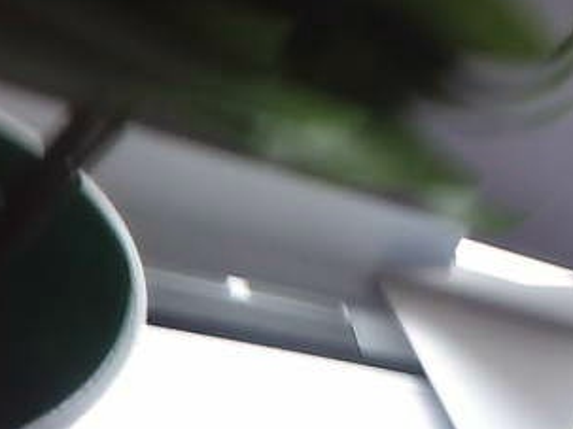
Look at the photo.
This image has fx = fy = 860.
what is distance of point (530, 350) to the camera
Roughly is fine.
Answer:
Its depth is about 58 cm.
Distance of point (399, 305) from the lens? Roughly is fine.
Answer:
It's about 56 cm away.
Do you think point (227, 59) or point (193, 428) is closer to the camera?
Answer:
I'd say point (227, 59).
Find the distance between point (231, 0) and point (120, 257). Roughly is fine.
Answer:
About 15 cm apart.
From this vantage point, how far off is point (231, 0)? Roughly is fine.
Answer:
Estimated at 12 cm.
